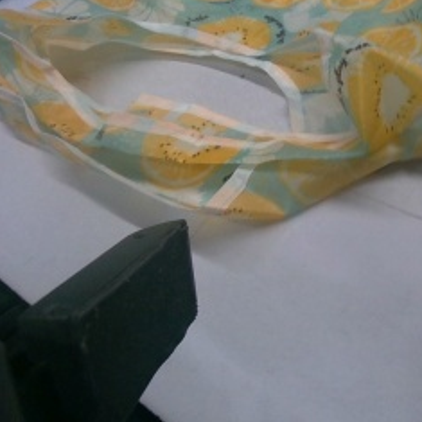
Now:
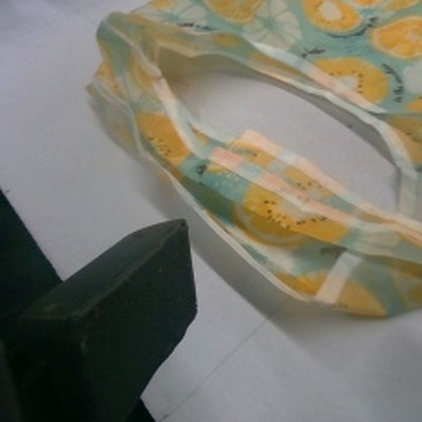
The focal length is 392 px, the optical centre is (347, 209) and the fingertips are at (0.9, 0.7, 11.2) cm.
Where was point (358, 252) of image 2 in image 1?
[248, 165]
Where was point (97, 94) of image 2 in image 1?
out of view
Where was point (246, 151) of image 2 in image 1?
[142, 111]
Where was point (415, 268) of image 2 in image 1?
[299, 165]
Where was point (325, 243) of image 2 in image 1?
[219, 166]
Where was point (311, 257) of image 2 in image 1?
[215, 187]
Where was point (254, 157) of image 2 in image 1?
[150, 115]
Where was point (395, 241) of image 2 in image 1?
[280, 147]
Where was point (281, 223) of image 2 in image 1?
[177, 159]
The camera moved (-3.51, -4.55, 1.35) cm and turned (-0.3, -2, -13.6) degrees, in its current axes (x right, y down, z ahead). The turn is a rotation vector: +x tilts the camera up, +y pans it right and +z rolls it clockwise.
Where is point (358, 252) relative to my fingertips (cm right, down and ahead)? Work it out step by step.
In image 1: (248, 165)
Lens distortion: small
With the camera's turn undone = (248, 165) rotated by (0.3, 2, 13.6) degrees = (275, 143)
Disparity in y = 143 − 252 = -109 px
Pixels from centre = 143 − 209 = -66 px
Depth = (focal length × move down − pixels from centre × move ahead) ÷ disparity = (392 × (-4.55) − (-66) × 1.35) ÷ (-109) = (-1783.6 − (-89.1)) ÷ (-109) = -1694.5 ÷ (-109) = 15.5 cm
Right of the camera = (x − centre x) × depth ÷ focal length = (358 − 347) × 15.5 ÷ 392 = 0.4 cm
Down from the camera = (y − centre y) × depth ÷ focal length = (252 − 209) × 15.5 ÷ 392 = 1.7 cm
From the fingertips = (right, down, depth) − fingertips = (0.4, 1.7, 15.5) − (0.9, 0.7, 11.2) = (-0.5, 1.0, 4.3) cm
Would the fingertips close on that exact spot? no
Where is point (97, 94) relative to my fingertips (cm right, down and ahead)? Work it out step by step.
In image 1: out of view, so can't triangulate
Depth ≈ 21.4 cm
Right of the camera ≈ -13.8 cm
Down from the camera ≈ -6.4 cm
From the fingertips = (right, down, depth) − fingertips = (-13.8, -6.4, 21.4) − (0.9, 0.7, 11.2) = (-14.7, -7.1, 10.2) cm
Would the fingertips close on that exact spot? no
